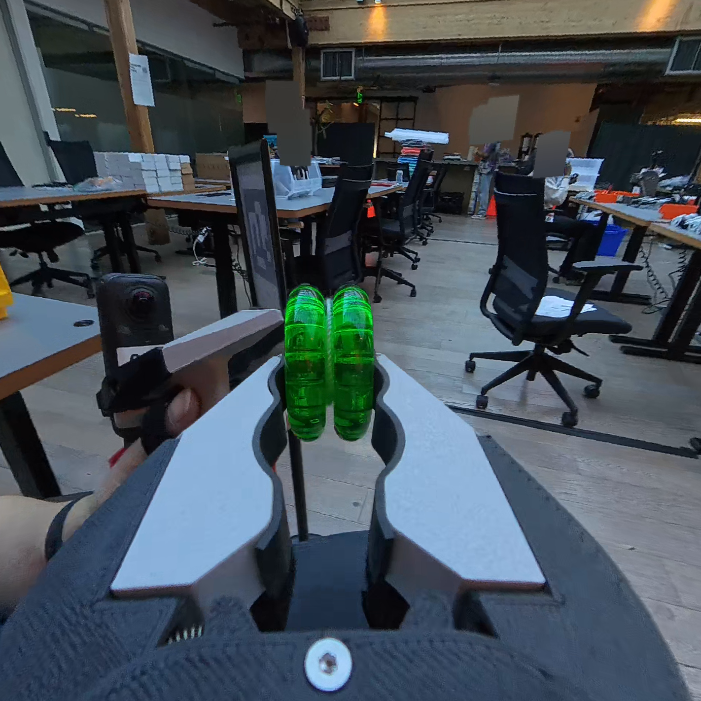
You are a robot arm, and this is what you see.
what is distance between the grey desk at pixel <31, 340> and the green yoyo at pixel <328, 368>
a) 1.392 meters
b) 0.405 meters
c) 0.751 meters
d) 2.581 meters
Answer: c)
what is distance between the spot at <182, 537> and the spot at <444, 267>
a) 4.727 meters
b) 7.370 meters
Answer: a)
what is distance between the spot at <134, 93> and the spot at <94, 431>
a) 4.274 meters
b) 2.453 meters
c) 7.446 meters
Answer: a)
what is distance between the spot at <346, 183> and the spot at <196, 615>
a) 3.574 meters
b) 2.029 meters
c) 1.151 meters
Answer: b)
Which one is closer up, the green yoyo at pixel <328, 368> or the grey desk at pixel <31, 340>?
a) the grey desk
b) the green yoyo
Answer: b)
I wonder if the spot at <358, 583> is further away from the camera than the spot at <134, 93>.
a) Yes
b) No
Answer: b)
